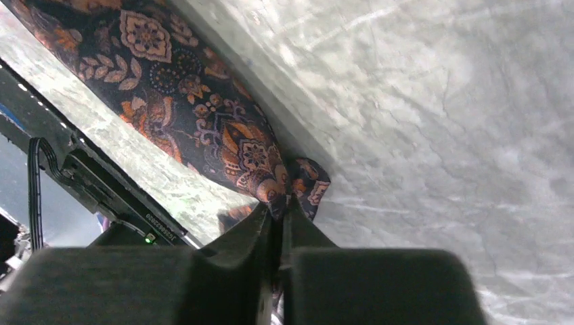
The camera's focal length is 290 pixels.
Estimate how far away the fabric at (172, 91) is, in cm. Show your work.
Real size ≈ 4.9 cm
Edge pixels: (137, 130), (212, 50)
Size in the image = √((212 − 137)² + (130 − 50)²) = 110 px
Depth = focal length × real size ÷ size in the image = 290 × 4.9 ÷ 110 = 12.9 cm
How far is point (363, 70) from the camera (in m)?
0.11
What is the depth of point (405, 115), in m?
0.12
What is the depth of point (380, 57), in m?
0.11
